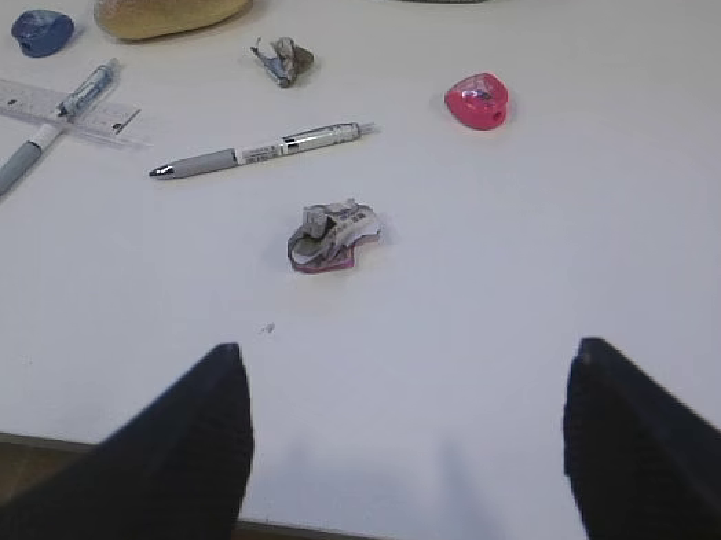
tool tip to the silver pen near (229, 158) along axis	32.2 cm
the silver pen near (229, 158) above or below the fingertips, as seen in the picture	above
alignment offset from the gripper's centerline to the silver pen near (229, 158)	left by 10.8 cm and down by 7.4 cm
